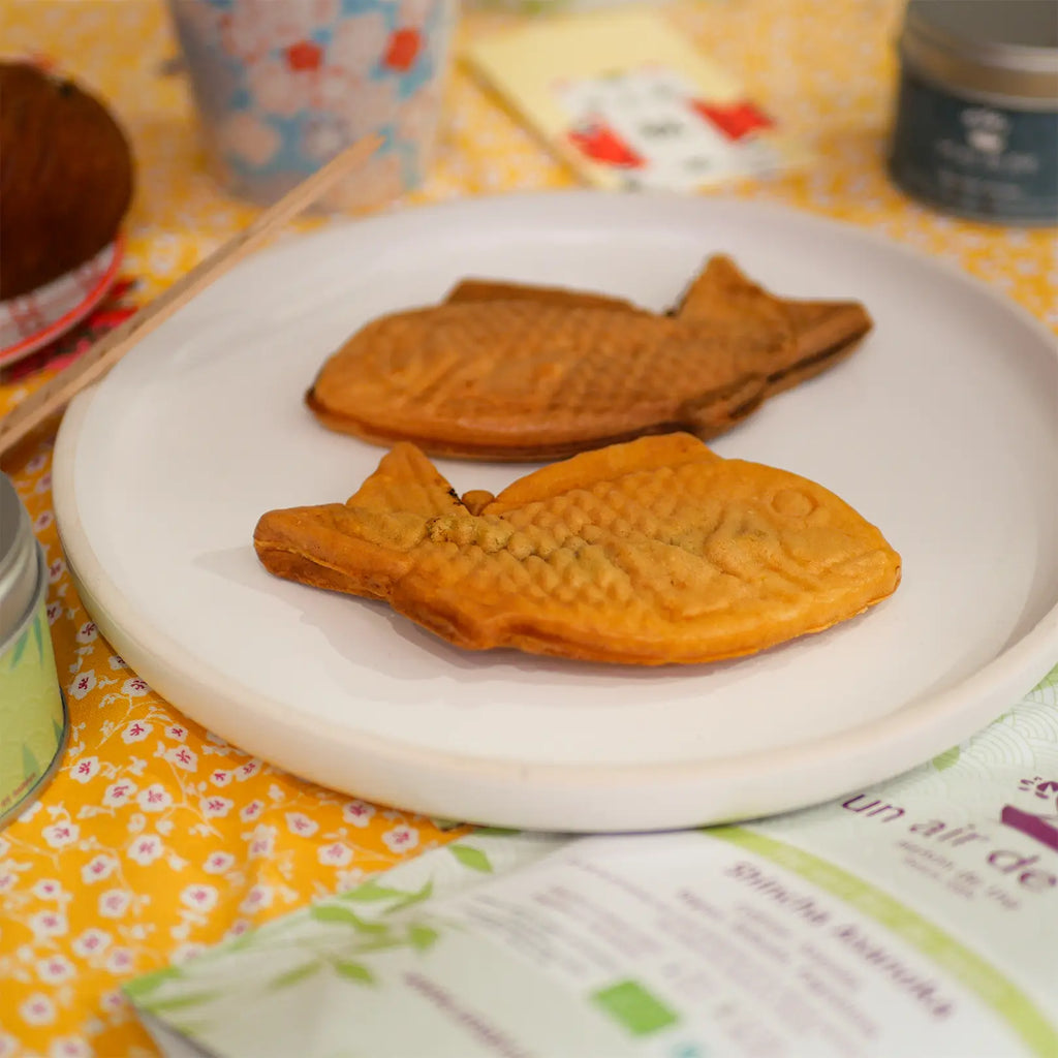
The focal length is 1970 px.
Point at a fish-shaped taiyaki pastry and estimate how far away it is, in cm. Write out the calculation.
Location: (598, 556)
Edge pixels: (254, 545), (899, 561)
Apparent span = sqrt((899 - 254)^2 + (561 - 545)^2) = 645 px
Physical span ≈ 14.5 cm
Depth = focal length * physical span / apparent span = 1970 * 14.5 / 645 = 44.3 cm
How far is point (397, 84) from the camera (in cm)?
62.1
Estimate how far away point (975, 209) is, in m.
0.640
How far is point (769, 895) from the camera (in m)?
0.396
